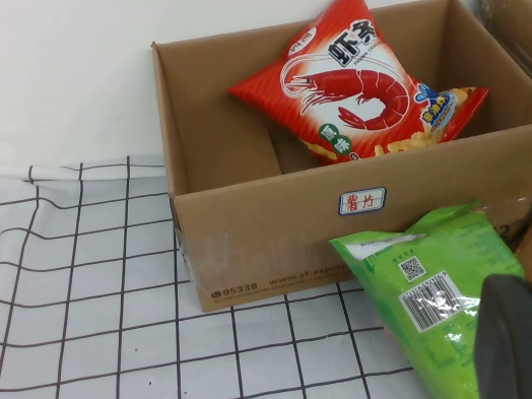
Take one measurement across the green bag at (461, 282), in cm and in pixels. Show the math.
Physical size ≈ 10.3 cm
Edges: (390, 329), (509, 251)
Size in the image = √((509 - 390)² + (329 - 251)²) = 142 px
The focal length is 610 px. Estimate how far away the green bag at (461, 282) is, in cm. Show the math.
Depth = focal length × physical size / size in the image = 610 × 10.3 / 142 = 44.2 cm
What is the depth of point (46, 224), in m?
0.627
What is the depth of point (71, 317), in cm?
54.8
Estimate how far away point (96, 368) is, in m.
0.511
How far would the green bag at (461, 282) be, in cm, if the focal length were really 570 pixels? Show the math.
Depth = focal length × physical size / size in the image = 570 × 10.3 / 142 = 41.3 cm
